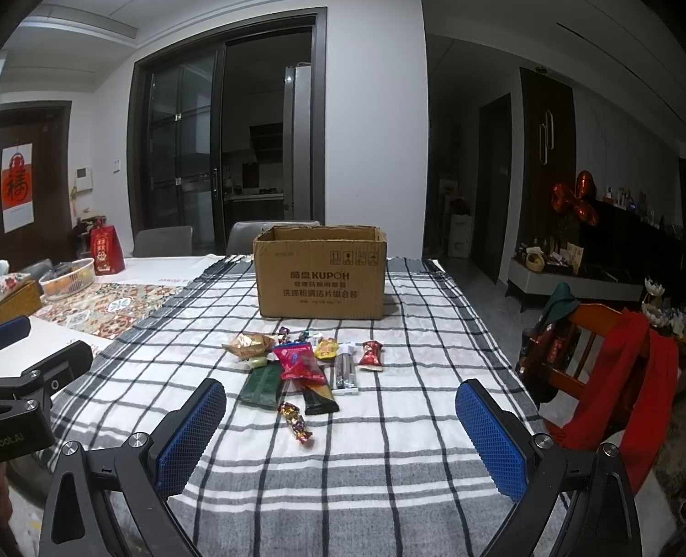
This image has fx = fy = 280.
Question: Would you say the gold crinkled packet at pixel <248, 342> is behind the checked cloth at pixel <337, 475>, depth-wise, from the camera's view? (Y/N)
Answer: Y

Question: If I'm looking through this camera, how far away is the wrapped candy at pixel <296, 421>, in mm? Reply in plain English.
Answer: From where the picture was taken, the wrapped candy at pixel <296, 421> is about 277 mm away.

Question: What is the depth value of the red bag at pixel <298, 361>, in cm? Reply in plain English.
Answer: Along the camera's viewing axis, the red bag at pixel <298, 361> is 34.6 cm out.

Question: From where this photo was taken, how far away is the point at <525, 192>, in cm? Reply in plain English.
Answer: From the viewpoint of this photo, the point at <525, 192> is 212.0 cm away.

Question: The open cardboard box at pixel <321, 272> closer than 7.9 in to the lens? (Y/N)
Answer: N

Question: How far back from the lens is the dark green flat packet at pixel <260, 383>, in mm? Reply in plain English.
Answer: From where the picture was taken, the dark green flat packet at pixel <260, 383> is about 335 mm away.

